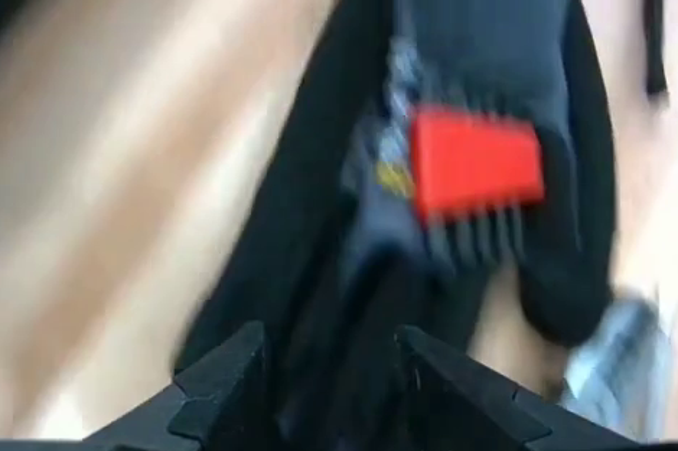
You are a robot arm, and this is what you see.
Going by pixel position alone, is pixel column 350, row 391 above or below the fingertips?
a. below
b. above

a

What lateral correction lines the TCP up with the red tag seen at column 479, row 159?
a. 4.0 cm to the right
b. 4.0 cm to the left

a

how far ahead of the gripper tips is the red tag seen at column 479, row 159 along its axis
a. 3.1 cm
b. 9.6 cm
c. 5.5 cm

a

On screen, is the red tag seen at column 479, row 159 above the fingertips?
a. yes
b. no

a

